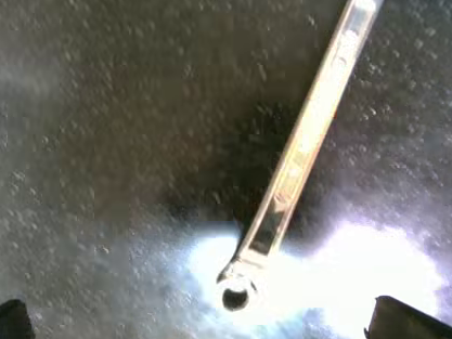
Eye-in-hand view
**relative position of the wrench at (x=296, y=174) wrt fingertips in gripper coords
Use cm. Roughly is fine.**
right 4, up 1, forward 7

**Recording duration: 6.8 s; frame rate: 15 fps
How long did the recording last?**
The recording lasted 6.8 s.

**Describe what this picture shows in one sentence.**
A shiny metal wrench with a ring-shaped end lies on a dark, speckled surface that reflects a bright light.

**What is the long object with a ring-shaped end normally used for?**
Turning nuts and bolts

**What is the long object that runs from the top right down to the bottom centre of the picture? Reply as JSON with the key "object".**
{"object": "wrench"}

